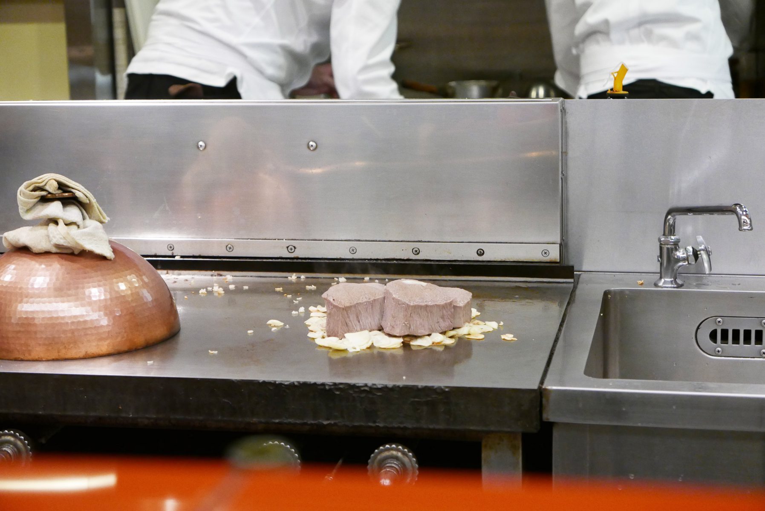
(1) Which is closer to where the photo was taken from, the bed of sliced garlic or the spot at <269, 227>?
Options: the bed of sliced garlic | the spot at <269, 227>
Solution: the bed of sliced garlic
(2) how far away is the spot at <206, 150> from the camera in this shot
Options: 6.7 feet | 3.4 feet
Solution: 6.7 feet
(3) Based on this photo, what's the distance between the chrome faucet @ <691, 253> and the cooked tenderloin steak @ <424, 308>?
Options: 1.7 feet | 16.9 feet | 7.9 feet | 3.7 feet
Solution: 1.7 feet
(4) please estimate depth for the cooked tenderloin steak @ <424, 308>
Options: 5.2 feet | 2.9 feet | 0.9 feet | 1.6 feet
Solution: 5.2 feet
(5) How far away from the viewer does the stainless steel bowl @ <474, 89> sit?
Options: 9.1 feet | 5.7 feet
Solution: 9.1 feet
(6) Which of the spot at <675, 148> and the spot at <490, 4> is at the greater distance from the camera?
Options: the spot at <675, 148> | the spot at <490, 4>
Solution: the spot at <490, 4>
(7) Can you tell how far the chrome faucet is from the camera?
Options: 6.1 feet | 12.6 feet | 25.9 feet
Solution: 6.1 feet
